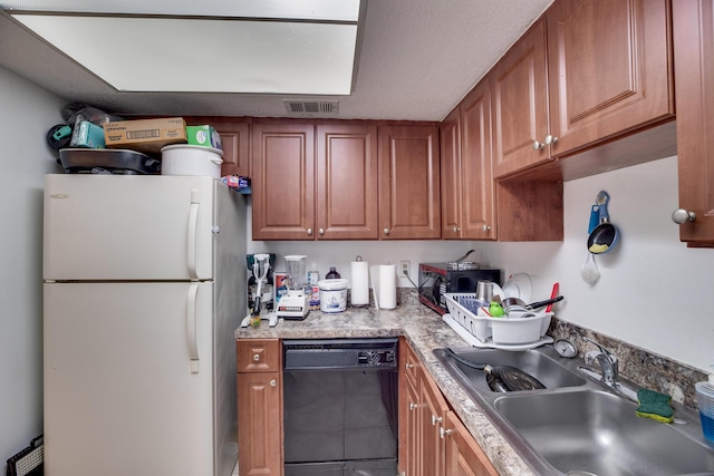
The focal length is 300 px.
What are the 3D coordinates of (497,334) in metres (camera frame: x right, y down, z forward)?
(0.60, 0.41, 1.26)

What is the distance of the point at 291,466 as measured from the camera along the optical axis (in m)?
1.59

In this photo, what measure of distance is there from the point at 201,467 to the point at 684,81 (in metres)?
2.16

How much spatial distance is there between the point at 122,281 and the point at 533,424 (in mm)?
1795

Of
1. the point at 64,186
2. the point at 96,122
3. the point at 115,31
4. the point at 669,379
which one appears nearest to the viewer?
the point at 669,379

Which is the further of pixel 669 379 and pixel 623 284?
pixel 623 284

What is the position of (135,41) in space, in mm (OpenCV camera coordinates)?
(-866, -768, 1154)

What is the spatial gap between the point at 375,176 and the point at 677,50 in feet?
4.80

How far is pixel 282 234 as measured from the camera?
1928mm

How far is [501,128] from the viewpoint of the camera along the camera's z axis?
1.31m

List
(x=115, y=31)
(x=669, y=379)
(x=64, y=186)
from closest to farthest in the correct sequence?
(x=669, y=379) → (x=115, y=31) → (x=64, y=186)

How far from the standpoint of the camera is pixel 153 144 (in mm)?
1631

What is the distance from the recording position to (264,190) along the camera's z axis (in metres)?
1.91

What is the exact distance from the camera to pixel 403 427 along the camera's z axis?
1590 millimetres

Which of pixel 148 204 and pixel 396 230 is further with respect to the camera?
pixel 396 230

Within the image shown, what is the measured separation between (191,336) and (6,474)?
105cm

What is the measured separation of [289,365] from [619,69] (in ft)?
5.60

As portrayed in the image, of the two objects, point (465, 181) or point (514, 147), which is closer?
point (514, 147)

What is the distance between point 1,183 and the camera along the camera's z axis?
1.38 meters

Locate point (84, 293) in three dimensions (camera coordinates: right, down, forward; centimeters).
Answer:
(-129, 26, 140)

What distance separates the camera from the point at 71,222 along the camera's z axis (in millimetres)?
1399

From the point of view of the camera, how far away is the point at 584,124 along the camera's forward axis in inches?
34.0

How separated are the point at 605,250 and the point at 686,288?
26 centimetres
